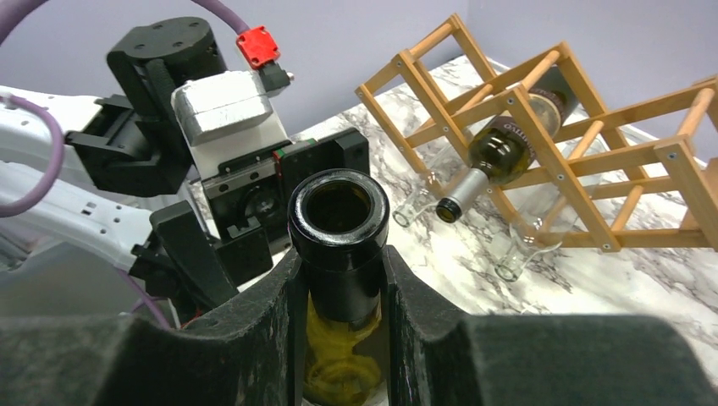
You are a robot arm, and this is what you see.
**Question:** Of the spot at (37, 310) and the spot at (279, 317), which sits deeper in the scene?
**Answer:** The spot at (37, 310)

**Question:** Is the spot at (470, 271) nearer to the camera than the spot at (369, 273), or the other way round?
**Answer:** The spot at (369, 273)

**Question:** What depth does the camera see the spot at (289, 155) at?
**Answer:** 231 mm

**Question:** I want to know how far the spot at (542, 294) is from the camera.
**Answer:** 486 mm

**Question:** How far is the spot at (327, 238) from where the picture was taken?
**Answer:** 100 mm

